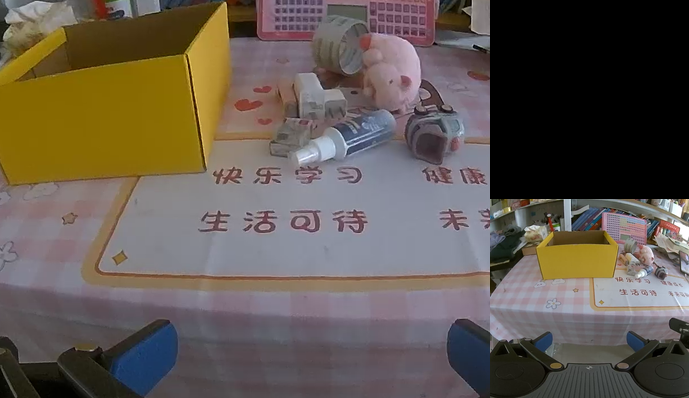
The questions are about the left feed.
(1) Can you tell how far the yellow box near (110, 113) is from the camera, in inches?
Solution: 14.4 inches.
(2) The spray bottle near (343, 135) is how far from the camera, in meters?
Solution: 0.381 meters.
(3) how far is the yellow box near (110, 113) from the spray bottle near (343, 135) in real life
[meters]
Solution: 0.216 meters.
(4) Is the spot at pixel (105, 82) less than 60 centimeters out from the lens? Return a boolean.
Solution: True
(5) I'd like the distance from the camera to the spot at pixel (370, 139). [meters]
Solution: 0.391 meters.
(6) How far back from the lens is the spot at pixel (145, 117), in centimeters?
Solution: 36.8 centimeters.
